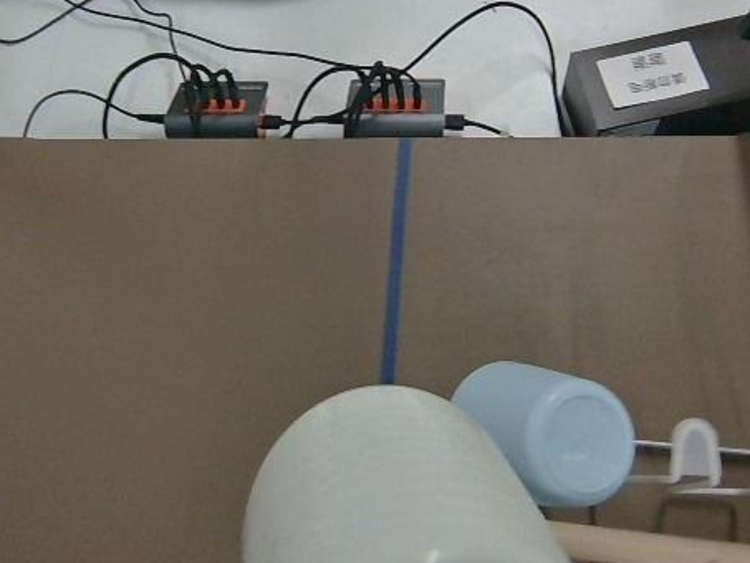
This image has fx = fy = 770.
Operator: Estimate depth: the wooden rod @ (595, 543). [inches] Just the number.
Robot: 12.8
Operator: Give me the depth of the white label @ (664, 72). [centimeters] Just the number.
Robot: 64.9
